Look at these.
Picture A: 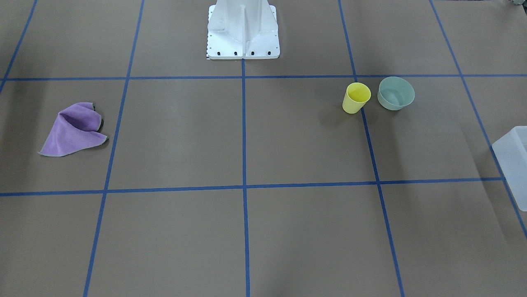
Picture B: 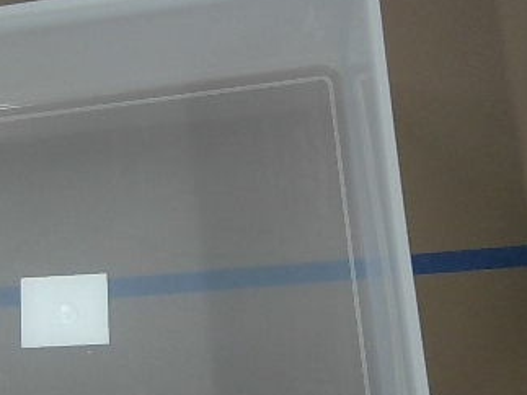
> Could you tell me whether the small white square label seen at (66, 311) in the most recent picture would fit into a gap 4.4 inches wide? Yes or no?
yes
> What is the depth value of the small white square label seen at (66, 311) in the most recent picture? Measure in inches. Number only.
15.1
